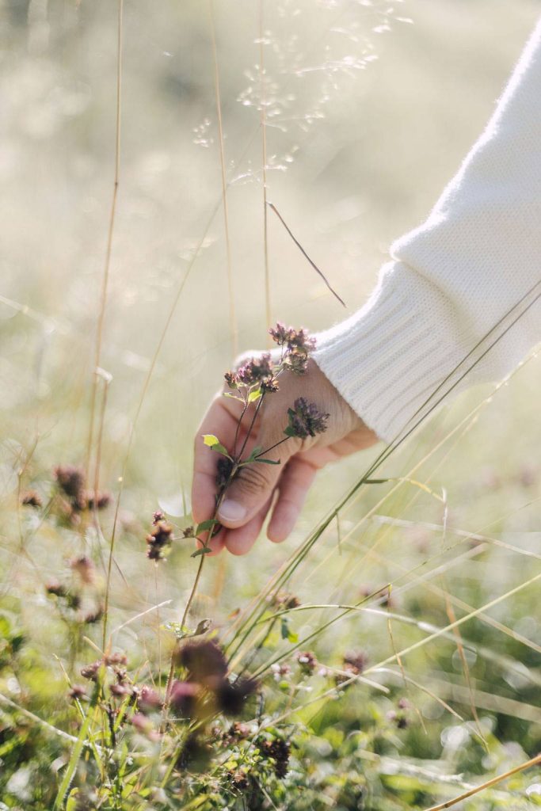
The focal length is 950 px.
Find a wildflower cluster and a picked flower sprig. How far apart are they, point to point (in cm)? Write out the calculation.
Wildflower cluster: pixel (207, 683), depth ≈ 53.1 cm
Picked flower sprig: pixel (256, 393), depth ≈ 52.9 cm
Gap in the image plane ≈ 16.5 cm
Depth gap = 53.1 - 52.9 = 0.2 cm
Straight-line distance = √(gap in the image plane² + depth gap²) = √(16.5² + 0.2²) = 16.5 cm
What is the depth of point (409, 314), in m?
0.670
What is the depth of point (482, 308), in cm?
65.8
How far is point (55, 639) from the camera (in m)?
0.667
